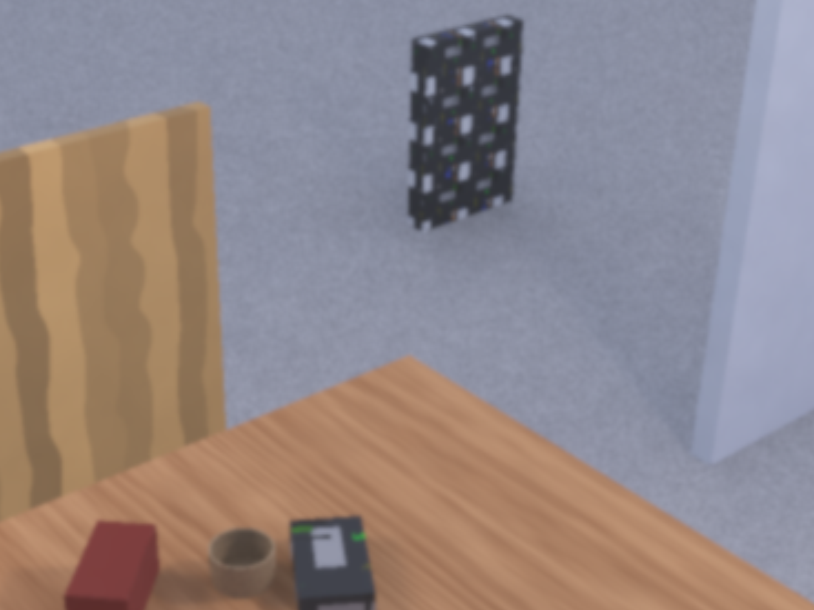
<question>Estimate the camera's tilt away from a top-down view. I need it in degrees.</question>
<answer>62°</answer>
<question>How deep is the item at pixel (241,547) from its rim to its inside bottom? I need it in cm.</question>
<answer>2.5 cm</answer>
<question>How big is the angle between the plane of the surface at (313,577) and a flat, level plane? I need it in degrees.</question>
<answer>0°</answer>
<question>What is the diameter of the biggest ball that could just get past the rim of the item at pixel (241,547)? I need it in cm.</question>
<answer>4.4 cm</answer>
